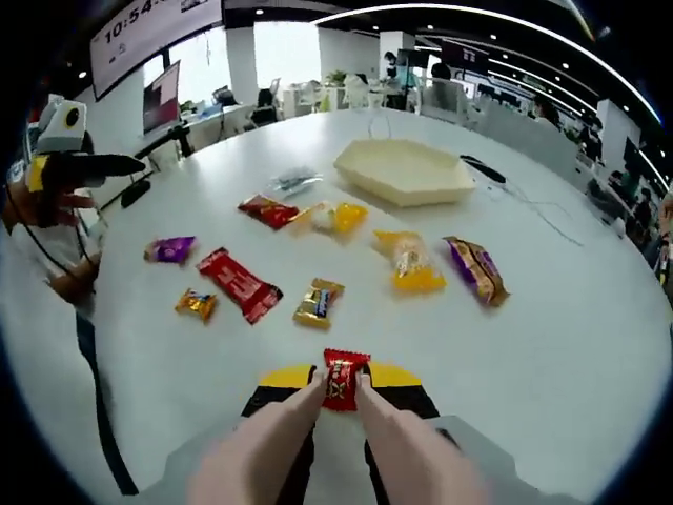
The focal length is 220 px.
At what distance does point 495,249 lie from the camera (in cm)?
21.1

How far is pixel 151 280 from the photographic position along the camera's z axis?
188mm

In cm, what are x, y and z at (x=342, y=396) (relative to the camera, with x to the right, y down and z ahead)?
(0.1, 7.9, 11.3)

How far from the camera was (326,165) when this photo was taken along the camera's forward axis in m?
0.35

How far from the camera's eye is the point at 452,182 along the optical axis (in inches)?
11.80

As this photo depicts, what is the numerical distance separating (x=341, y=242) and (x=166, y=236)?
247 mm

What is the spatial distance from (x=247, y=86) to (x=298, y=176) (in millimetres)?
4894

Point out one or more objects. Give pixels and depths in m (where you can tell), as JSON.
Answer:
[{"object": "purple sweet", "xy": [168, 248], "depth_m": 0.201}, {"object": "black cable", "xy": [494, 174]}, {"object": "red candy", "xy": [340, 379], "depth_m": 0.117}, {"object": "cream hexagonal container", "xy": [405, 170], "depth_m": 0.328}, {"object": "long red bar", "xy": [240, 284], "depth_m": 0.170}, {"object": "gold-blue sweet", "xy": [318, 302], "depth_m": 0.163}]

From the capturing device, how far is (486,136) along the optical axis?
0.69 m

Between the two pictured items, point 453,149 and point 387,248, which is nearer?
point 387,248

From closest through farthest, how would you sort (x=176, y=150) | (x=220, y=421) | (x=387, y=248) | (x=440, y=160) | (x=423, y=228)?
1. (x=220, y=421)
2. (x=387, y=248)
3. (x=423, y=228)
4. (x=440, y=160)
5. (x=176, y=150)

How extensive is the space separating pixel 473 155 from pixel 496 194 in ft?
0.72

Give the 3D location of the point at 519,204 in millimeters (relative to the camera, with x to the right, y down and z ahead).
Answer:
(315, -100, 288)

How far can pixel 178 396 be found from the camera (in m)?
0.11

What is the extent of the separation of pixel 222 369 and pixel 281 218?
16.5 cm

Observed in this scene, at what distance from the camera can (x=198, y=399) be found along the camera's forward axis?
0.11m

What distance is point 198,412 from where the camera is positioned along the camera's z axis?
4.17 inches

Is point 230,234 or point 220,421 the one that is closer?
point 220,421
